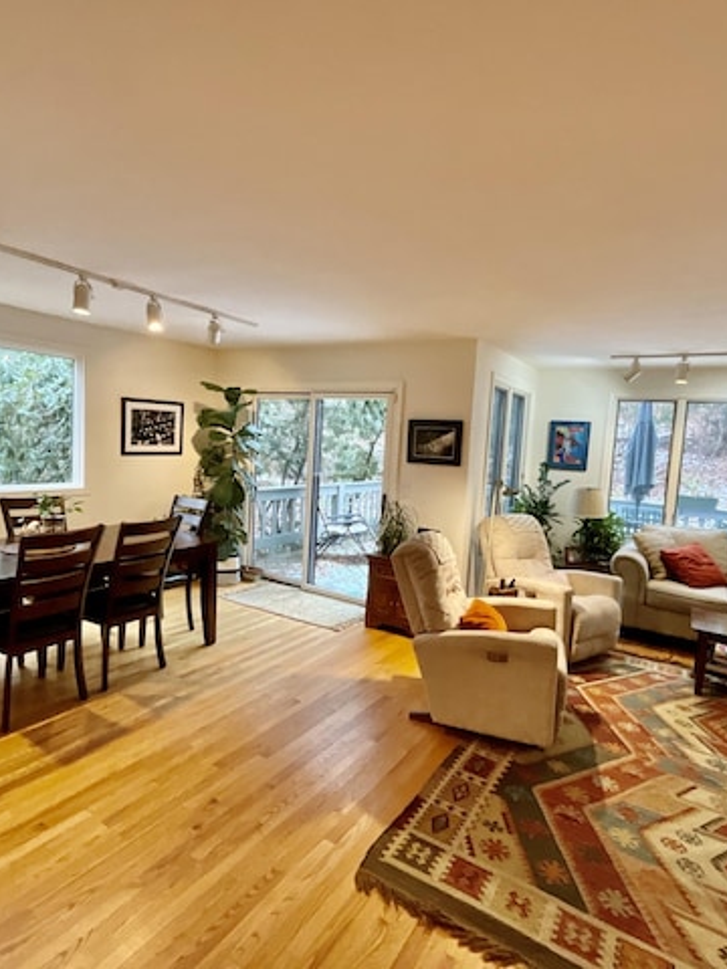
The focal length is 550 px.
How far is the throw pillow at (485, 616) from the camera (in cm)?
295.9
